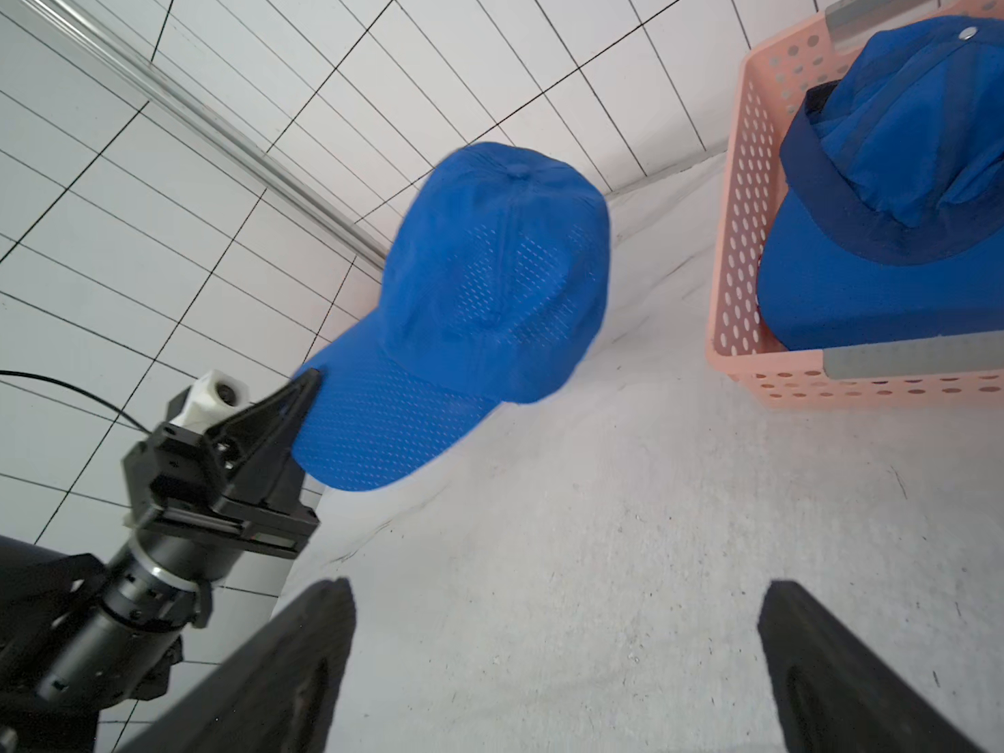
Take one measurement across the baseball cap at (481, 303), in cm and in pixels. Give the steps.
Actual size ≈ 20.6 cm
Opposite edges: (356, 490), (572, 168)
Size in the image = sqrt((572 - 356)^2 + (490 - 168)^2) = 388 px
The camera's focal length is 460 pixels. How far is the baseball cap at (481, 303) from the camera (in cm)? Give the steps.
Distance from the camera = focal length * actual size / size in the image = 460 * 20.6 / 388 = 24.4 cm
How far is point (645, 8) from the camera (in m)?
0.44
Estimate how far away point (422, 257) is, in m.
0.23
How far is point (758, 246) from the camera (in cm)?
36.0
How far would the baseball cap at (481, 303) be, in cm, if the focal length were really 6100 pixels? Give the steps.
Distance from the camera = focal length * actual size / size in the image = 6100 * 20.6 / 388 = 323.9 cm
